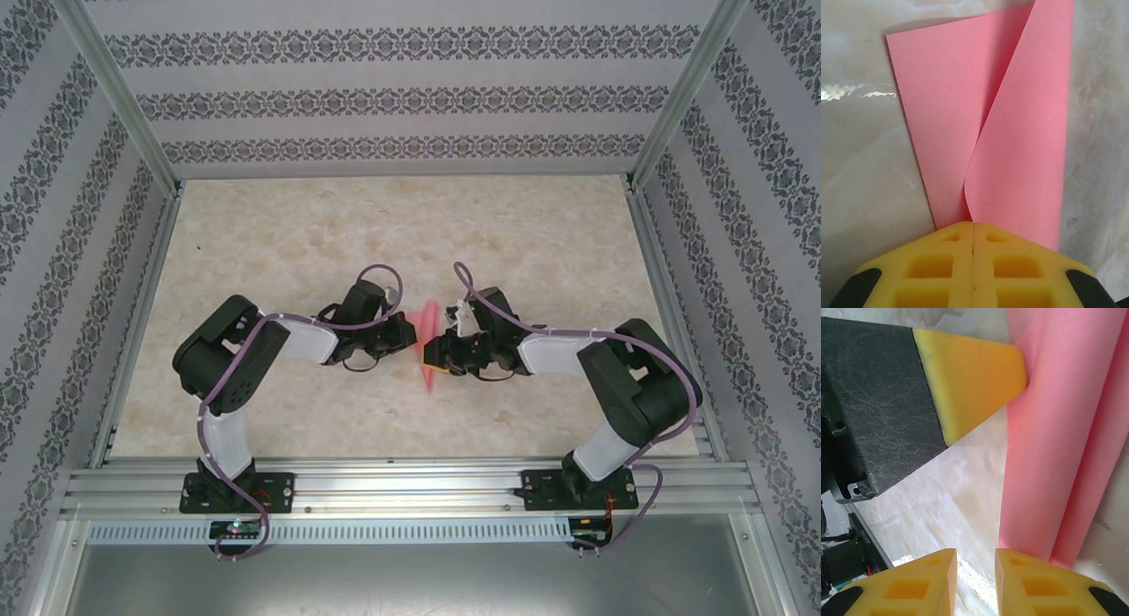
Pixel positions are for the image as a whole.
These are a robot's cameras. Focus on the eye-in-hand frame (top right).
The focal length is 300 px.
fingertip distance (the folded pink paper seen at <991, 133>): 0.033m.
